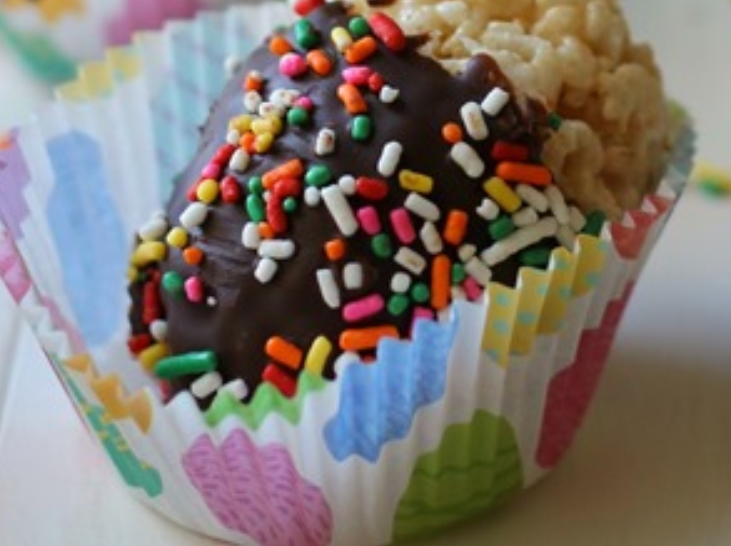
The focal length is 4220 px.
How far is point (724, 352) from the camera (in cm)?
46.6
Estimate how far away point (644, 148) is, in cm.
44.1
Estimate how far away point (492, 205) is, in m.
0.425
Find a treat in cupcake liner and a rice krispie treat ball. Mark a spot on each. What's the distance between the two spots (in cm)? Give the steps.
Treat in cupcake liner: at (320, 432), depth ≈ 42.0 cm
Rice krispie treat ball: at (392, 160), depth ≈ 42.5 cm
Difference across the image ≈ 2.8 cm
Depth difference = 42.5 - 42.0 = 0.5 cm
Distance = sqrt(difference across the image^2 + depth difference^2) = sqrt(2.8^2 + 0.5^2) = 2.8 cm
